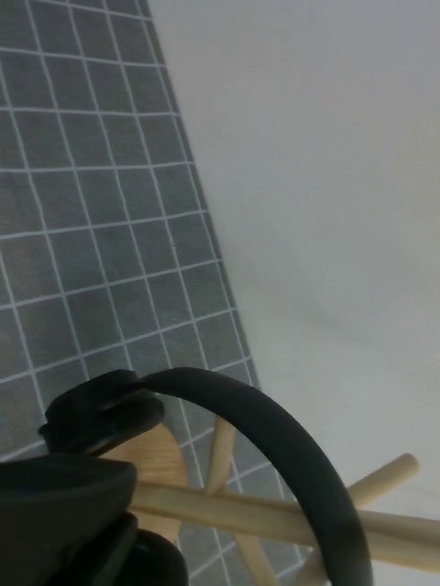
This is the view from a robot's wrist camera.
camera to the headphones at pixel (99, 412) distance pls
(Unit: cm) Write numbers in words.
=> thirty centimetres
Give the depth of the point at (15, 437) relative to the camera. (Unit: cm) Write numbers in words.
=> thirty-seven centimetres
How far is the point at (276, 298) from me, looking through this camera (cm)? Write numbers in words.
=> fifty-one centimetres
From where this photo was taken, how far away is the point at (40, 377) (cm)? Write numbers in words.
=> thirty-nine centimetres
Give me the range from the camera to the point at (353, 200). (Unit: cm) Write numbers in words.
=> forty-four centimetres
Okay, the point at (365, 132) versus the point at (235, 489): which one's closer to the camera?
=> the point at (365, 132)
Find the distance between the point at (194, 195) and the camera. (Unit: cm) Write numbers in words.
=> fifty-three centimetres
